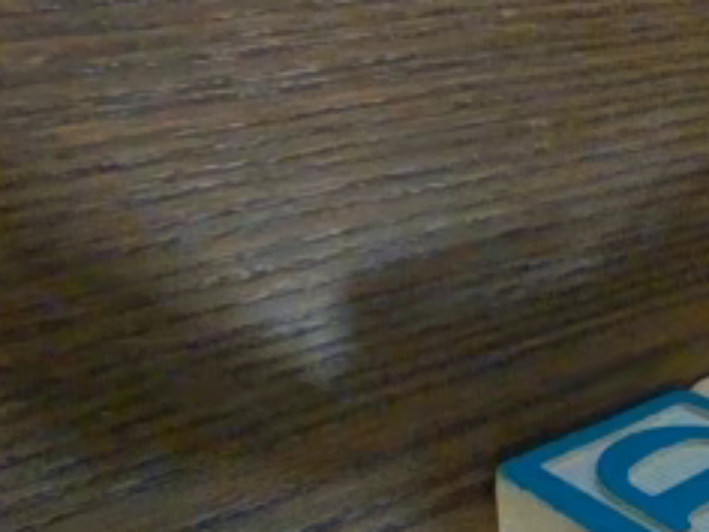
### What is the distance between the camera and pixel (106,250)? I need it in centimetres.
Roughly 8.6 centimetres from the viewpoint.

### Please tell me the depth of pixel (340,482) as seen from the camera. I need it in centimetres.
Pixel (340,482) sits about 10.0 centimetres away.

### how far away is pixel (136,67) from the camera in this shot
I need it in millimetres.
Around 84 millimetres.

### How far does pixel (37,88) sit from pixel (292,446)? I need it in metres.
About 0.038 metres apart.

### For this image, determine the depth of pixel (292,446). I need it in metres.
Roughly 0.097 metres from the viewpoint.

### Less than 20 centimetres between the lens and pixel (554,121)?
yes

